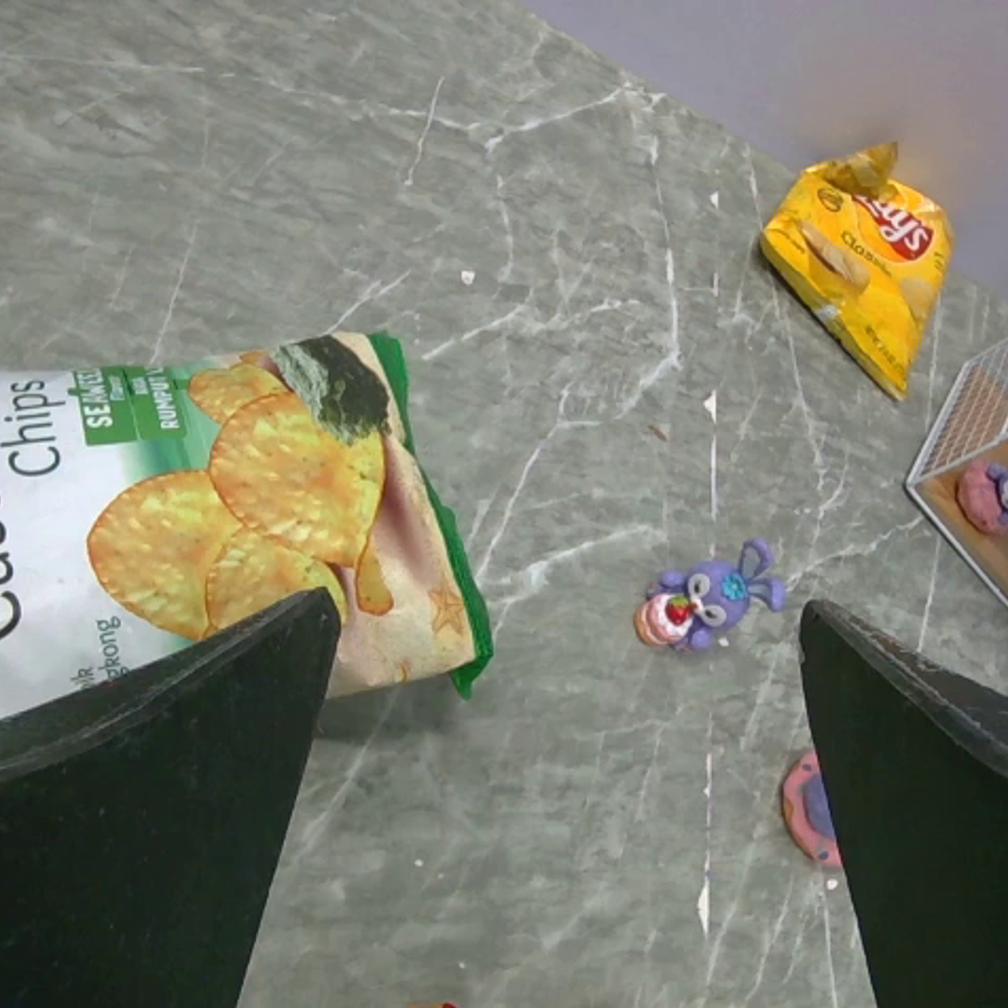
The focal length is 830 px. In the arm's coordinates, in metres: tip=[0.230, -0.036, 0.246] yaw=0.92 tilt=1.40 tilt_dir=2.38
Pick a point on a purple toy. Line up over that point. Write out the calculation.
Purple toy: at (691, 604)
Going straight down, the gripper lands at: (278, 793)
Gap right in the image ≈ 0.181 m
Gap up in the image ≈ 0.107 m
Image right, in the arm's axes = (cos(yaw), sin(yaw)) = (cos(0.92), sin(0.92)) = (0.606, 0.796)
Image up, in the arm's axes = (-sin(yaw), cos(yaw)) = (-0.796, 0.606)
Move = gap right · image right + gap up · image up = 0.181 · (0.606, 0.796) + 0.107 · (-0.796, 0.606) = (0.025, 0.209) m
Target = tip + move = (0.230, -0.036) + (0.025, 0.209) = (0.255, 0.173) m
Length of the move = √(0.025² + 0.209²) = 0.210 m
Lined up before the move (within 0.02 m)? 0.210 ≥ 0.02, so no
